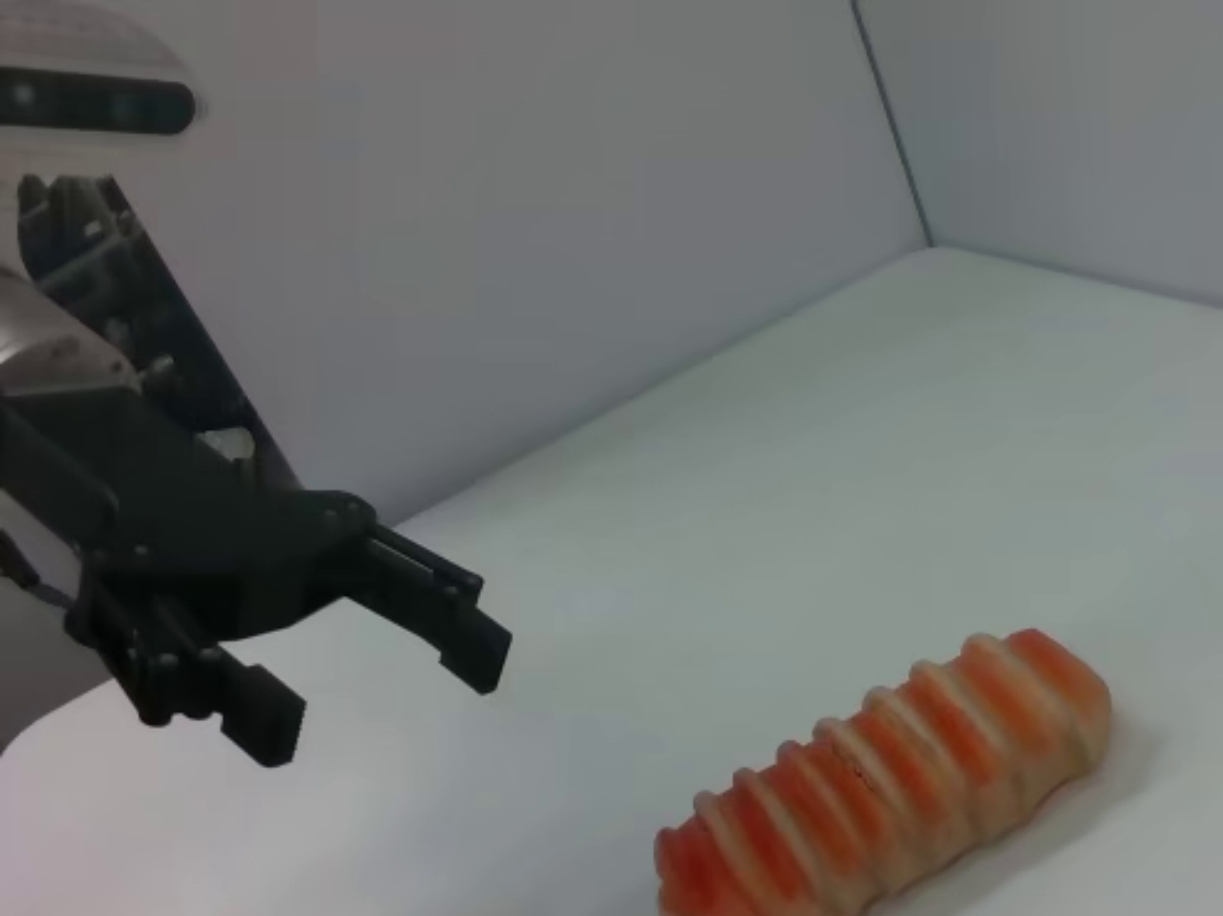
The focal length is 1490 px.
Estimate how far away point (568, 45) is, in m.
0.805
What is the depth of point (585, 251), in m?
0.846
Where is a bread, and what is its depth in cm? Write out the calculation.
Pixel: (949, 761)
Endpoints: (664, 915), (1094, 673)
Size in the image = √((1094 − 664)² + (915 − 673)²) = 493 px
Physical size ≈ 14.5 cm
Depth = focal length × physical size ÷ size in the image = 1490 × 14.5 ÷ 493 = 43.8 cm
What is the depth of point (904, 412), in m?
0.728
